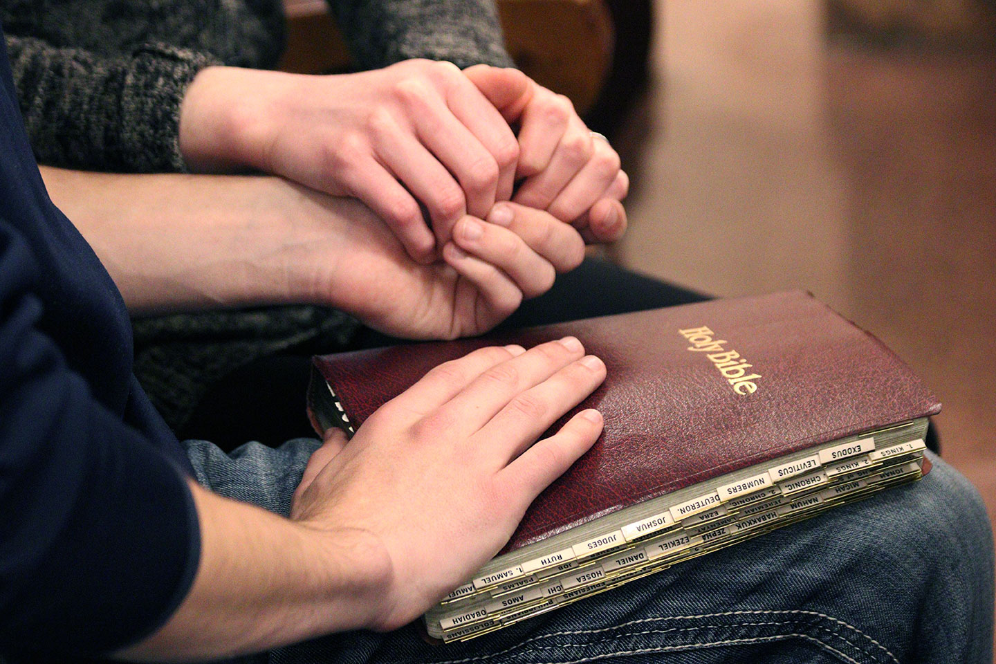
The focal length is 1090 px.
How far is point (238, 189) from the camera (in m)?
0.464
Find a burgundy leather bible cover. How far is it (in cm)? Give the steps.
Pixel: (677, 396)
Edge pixels: (314, 421), (916, 381)
Apparent size = √((916 − 314)² + (421 − 381)²) = 603 px
True size ≈ 22.0 cm
Distance = focal length × true size / apparent size = 1090 × 22.0 / 603 = 39.8 cm
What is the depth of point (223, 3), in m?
0.542
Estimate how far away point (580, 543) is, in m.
0.356
